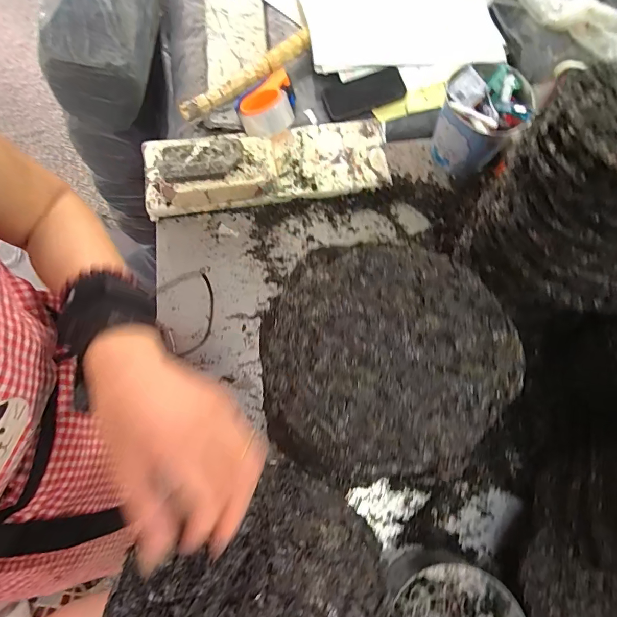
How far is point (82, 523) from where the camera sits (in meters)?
0.42

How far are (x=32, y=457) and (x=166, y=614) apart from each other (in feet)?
0.64

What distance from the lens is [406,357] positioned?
340mm

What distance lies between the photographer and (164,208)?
0.72m

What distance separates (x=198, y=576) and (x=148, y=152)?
724mm

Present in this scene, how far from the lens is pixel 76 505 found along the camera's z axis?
0.40 metres

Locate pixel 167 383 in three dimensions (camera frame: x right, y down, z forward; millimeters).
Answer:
(-95, 51, 257)

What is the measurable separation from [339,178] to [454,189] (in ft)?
0.78

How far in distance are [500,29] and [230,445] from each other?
1099mm

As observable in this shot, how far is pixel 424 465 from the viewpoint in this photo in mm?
310

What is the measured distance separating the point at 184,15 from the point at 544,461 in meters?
1.18

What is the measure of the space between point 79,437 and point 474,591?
57.9cm

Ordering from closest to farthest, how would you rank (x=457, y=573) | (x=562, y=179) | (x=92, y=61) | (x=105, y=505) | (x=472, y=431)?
(x=472, y=431) → (x=562, y=179) → (x=105, y=505) → (x=457, y=573) → (x=92, y=61)

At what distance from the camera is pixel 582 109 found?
0.35 meters

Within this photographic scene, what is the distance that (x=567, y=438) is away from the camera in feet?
1.89

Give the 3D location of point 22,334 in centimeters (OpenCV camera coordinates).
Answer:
(-20.2, 1.9, 27.0)

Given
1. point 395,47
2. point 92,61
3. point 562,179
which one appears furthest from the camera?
point 395,47

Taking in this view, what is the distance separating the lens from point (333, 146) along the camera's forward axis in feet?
2.51

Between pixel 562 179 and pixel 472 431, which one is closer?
pixel 472 431

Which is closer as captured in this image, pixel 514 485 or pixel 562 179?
pixel 562 179

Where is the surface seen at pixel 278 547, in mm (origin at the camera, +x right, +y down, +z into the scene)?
(-23, 182, 290)

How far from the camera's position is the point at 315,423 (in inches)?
13.03
